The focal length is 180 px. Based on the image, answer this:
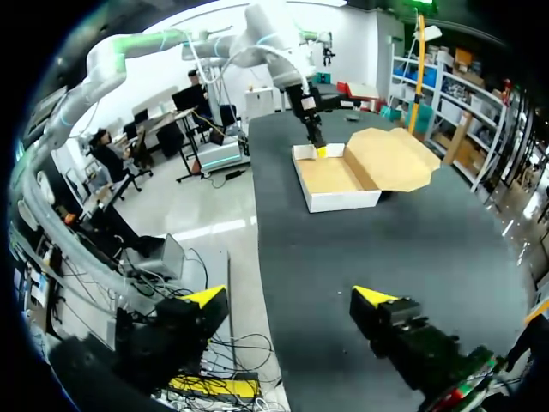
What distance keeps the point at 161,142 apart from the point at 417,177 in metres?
3.110

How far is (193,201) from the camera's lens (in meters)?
1.557

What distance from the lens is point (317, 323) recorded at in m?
0.212

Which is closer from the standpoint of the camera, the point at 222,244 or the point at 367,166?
the point at 367,166

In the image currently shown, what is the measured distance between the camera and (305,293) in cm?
24.3

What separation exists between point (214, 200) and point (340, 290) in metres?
1.516

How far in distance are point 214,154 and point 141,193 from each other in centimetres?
124.8

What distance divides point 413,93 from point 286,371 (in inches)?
144.15

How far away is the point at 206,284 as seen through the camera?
0.915 m

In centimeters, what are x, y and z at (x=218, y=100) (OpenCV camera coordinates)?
(-72.8, -126.8, 150.8)

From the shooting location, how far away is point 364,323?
0.079 m

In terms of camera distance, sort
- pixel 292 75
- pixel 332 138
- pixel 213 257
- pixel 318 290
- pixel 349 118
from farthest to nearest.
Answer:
pixel 213 257
pixel 349 118
pixel 332 138
pixel 292 75
pixel 318 290

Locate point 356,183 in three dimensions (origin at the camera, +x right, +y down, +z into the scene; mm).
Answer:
(161, -85, 389)

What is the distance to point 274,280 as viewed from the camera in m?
0.260

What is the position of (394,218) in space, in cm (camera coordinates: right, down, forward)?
(21.7, -0.3, 31.8)

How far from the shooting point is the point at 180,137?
2253 millimetres

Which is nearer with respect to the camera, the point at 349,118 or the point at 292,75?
the point at 292,75

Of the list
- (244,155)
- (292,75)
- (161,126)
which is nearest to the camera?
(292,75)

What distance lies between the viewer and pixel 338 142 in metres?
0.532

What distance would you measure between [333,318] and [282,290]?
0.083 m

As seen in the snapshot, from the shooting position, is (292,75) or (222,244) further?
(222,244)

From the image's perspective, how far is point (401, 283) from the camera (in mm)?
232

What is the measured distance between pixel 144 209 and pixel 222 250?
1.346 meters
